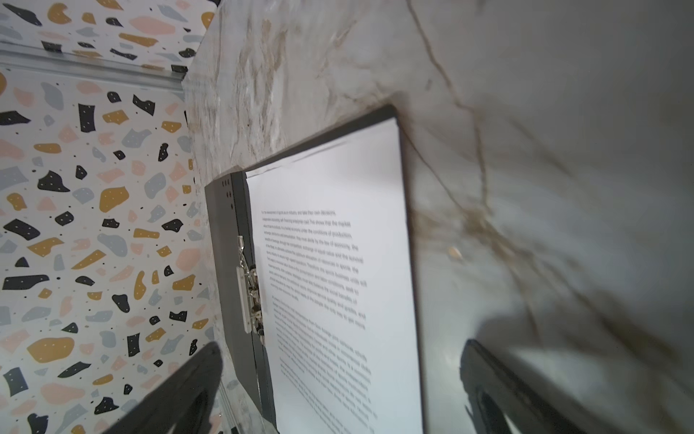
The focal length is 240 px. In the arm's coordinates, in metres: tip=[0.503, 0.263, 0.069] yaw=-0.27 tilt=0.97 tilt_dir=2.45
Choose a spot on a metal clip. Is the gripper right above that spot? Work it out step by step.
Metal clip: at (248, 290)
Where the gripper would land: (404, 319)
Gap right in the image ~ -0.219 m
Gap up in the image ~ -0.056 m, ignoring height (the point only appears above the landing spot because of the viewpoint)
Image right, in the arm's axes = (cos(yaw), sin(yaw)) = (cos(-0.27), sin(-0.27)) = (0.964, -0.267)
Image up, in the arm's axes = (-sin(yaw), cos(yaw)) = (0.267, 0.964)
Move = gap right * image right + gap up * image up = -0.219 * (0.964, -0.267) + (-0.056) * (0.267, 0.964) = (-0.226, 0.004) m
Target = tip + move = (0.503, 0.263) + (-0.226, 0.004) = (0.277, 0.267) m
Length of the move = sqrt((-0.226)**2 + 0.004**2) = 0.226 m
Lined up (within 0.02 m)? 0.226 >= 0.02, so no
